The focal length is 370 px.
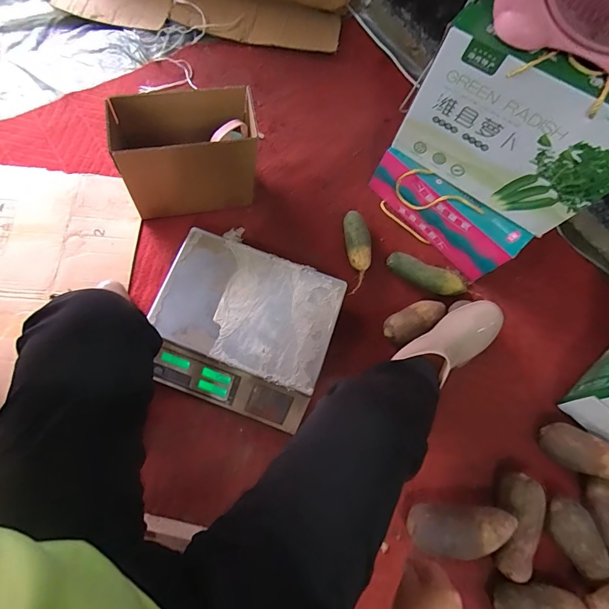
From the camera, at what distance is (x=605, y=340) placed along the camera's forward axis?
38.49 inches

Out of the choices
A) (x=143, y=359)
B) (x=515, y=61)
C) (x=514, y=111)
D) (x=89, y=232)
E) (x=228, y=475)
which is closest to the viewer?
(x=143, y=359)

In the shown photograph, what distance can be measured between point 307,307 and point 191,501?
1.372 feet

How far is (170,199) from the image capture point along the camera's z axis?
77.4 cm

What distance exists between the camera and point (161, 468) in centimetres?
71.3

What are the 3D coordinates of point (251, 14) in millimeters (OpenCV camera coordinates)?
(-163, -875, 1050)

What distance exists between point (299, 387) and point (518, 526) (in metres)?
0.44

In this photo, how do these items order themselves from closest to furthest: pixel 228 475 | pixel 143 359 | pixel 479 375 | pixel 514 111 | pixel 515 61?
pixel 143 359 < pixel 515 61 < pixel 514 111 < pixel 228 475 < pixel 479 375

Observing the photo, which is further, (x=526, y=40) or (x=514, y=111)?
(x=514, y=111)

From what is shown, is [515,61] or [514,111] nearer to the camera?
[515,61]

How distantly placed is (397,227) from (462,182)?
0.18m

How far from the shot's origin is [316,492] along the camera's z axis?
415mm

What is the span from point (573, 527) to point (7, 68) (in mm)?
1681

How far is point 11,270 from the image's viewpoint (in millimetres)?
753

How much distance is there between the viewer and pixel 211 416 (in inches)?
29.02

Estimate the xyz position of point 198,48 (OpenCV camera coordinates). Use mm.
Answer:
(-313, -749, 1006)

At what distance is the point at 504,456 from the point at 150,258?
2.837ft

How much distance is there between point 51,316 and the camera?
326mm

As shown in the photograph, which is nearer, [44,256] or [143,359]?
[143,359]

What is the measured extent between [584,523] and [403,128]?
0.77 metres

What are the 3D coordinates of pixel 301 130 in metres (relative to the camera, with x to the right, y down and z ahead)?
(-0.012, -0.476, 0.987)

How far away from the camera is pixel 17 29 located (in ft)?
3.12

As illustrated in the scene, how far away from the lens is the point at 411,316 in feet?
2.61
